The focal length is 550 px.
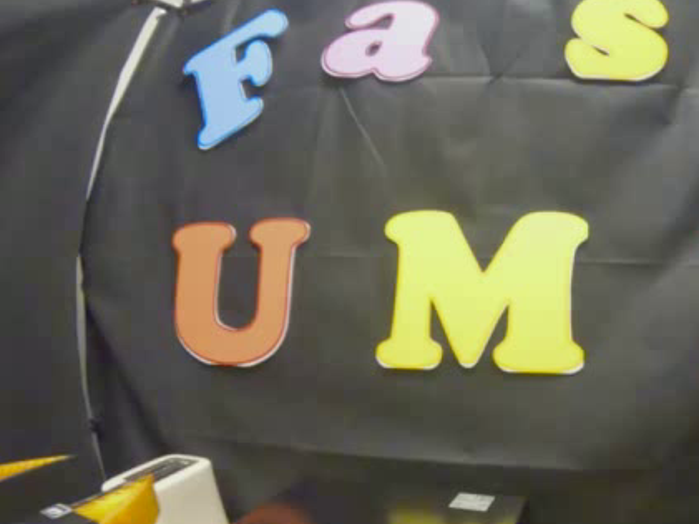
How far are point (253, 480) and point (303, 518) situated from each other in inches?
16.96

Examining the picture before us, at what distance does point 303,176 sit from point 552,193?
19.68 inches

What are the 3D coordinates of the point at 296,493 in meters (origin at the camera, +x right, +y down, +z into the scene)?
(-0.099, 0.342, 0.679)

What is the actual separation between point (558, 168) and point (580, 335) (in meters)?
0.345

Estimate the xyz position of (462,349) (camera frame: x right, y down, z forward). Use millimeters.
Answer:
(192, 168, 878)

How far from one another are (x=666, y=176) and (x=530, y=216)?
25.5cm

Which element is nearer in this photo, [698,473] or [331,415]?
[698,473]

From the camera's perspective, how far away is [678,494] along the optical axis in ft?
2.163

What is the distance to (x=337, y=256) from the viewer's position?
1.009 m

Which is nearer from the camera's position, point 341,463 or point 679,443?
point 679,443

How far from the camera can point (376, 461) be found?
0.900 meters

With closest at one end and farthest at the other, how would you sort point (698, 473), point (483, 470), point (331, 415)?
point (698, 473) → point (483, 470) → point (331, 415)

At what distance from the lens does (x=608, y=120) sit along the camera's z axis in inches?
34.32

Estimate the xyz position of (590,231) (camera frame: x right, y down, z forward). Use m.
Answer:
(0.399, -0.066, 0.833)

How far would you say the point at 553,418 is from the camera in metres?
0.783

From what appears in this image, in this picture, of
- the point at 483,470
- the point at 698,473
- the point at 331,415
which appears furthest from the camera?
the point at 331,415

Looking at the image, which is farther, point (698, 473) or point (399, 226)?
point (399, 226)

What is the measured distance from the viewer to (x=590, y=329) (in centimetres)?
79.0

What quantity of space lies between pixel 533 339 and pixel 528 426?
0.552ft

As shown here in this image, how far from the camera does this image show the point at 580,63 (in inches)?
36.67

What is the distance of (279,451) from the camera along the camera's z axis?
0.971m

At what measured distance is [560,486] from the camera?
75.5 cm

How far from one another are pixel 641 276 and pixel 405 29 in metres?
0.806
